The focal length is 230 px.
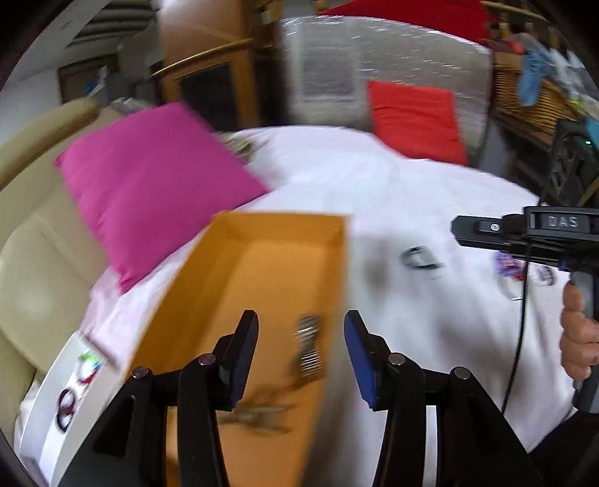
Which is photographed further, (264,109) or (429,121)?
(264,109)

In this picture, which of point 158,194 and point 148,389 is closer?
point 148,389

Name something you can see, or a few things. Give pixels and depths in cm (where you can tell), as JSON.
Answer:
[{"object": "open orange box", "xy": [261, 281], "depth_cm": 30.9}, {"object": "black bangle", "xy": [419, 258]}, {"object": "blurred silvery bracelet", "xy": [308, 348]}, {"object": "white printed lid", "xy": [86, 368]}, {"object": "pink cushion", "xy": [149, 180], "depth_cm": 32.7}, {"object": "cream sofa", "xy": [33, 262]}]

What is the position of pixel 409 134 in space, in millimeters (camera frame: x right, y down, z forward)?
(423, -470, 717)

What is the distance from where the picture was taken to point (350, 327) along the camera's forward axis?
107 mm

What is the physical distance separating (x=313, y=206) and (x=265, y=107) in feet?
2.276

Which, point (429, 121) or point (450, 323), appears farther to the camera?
point (429, 121)

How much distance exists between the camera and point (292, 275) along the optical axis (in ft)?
1.016

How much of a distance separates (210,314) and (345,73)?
1060mm

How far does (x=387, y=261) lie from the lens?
31.9 cm

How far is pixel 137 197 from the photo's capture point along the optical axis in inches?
12.24

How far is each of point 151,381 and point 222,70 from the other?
991 millimetres

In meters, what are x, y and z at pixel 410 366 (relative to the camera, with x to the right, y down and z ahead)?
(0.041, 0.040, 0.071)

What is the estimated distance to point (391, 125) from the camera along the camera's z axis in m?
0.735

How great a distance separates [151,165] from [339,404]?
0.461 meters

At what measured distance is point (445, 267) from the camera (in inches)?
11.86

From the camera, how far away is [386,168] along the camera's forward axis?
54.0cm

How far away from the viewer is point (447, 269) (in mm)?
298
